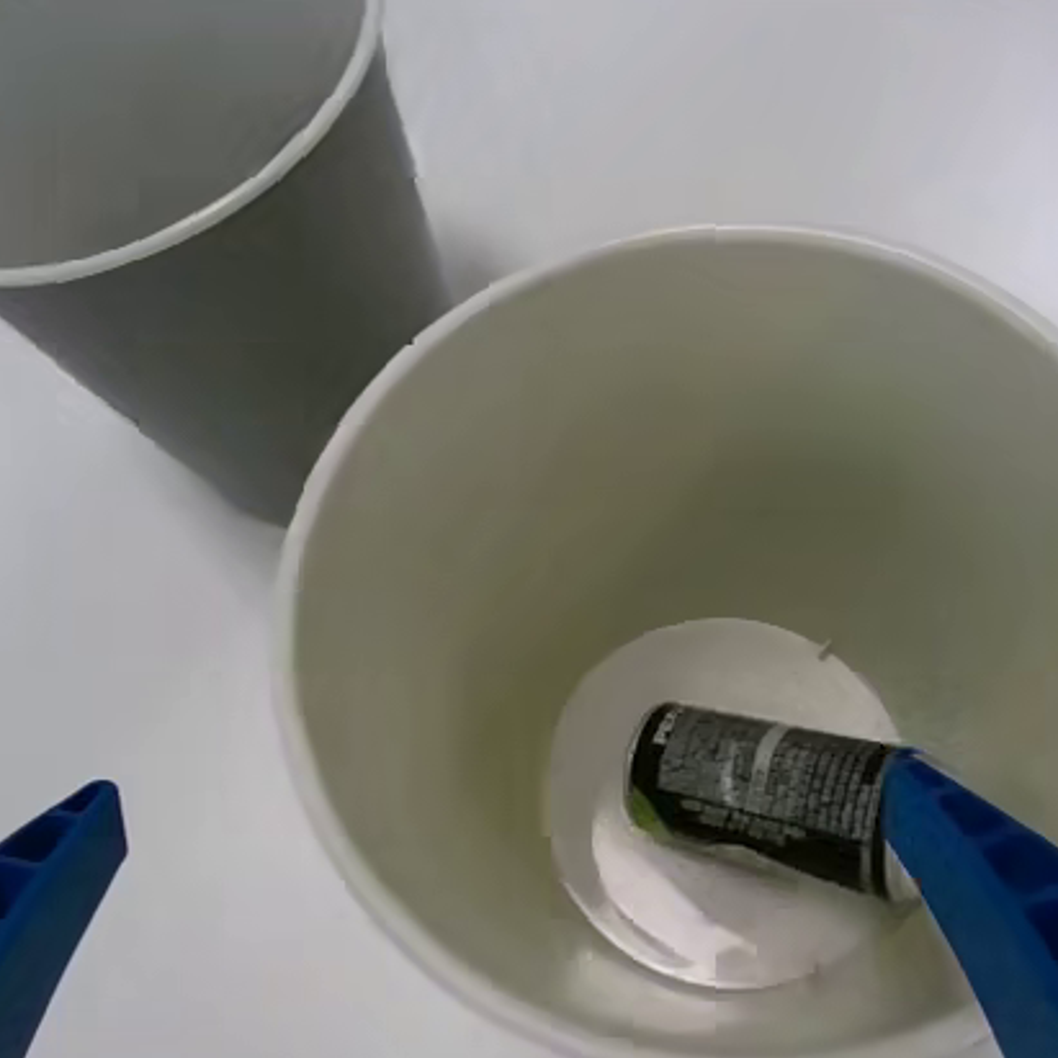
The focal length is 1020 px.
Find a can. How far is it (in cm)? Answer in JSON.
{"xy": [760, 796], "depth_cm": 34.7}
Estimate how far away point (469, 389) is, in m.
0.29
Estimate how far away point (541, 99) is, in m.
0.64
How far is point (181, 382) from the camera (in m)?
0.39
